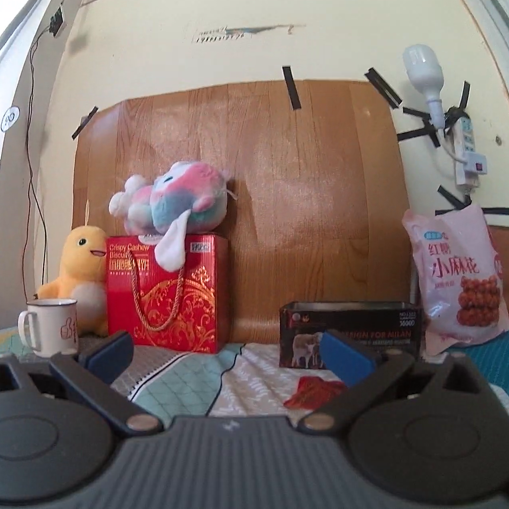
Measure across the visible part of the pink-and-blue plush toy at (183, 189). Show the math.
Actual span ≈ 16.7 cm
Edge pixels: (143, 235), (207, 163)
Apparent span = sqrt((207 - 143)^2 + (235 - 163)^2) = 96 px
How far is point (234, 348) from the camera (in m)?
0.49
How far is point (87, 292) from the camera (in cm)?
49.7
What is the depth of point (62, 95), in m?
0.68
